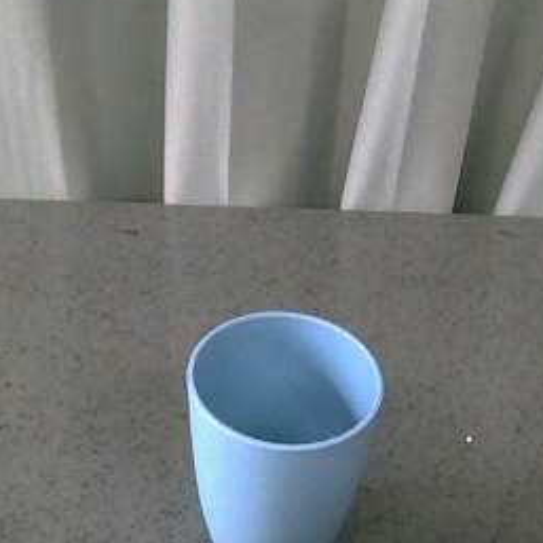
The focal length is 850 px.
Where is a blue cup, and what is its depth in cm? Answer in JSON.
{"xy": [282, 385], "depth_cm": 39.0}
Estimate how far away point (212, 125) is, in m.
0.620
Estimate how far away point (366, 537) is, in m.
0.403
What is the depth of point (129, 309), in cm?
54.8
